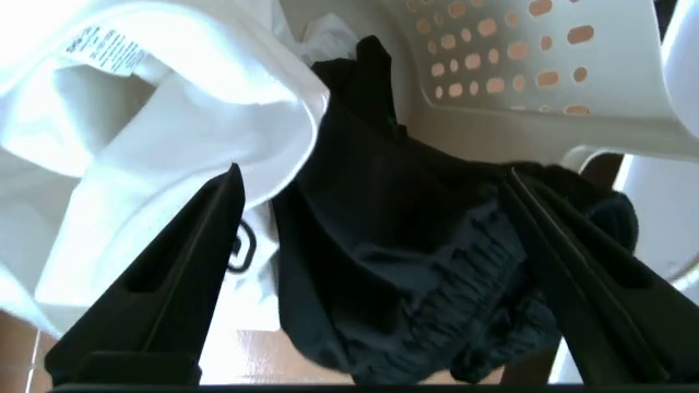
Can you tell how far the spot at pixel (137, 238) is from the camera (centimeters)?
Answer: 17.0 cm.
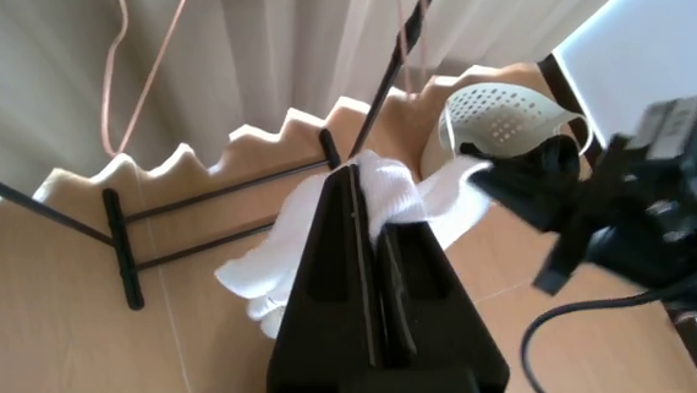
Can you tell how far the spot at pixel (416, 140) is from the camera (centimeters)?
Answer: 154.3 cm.
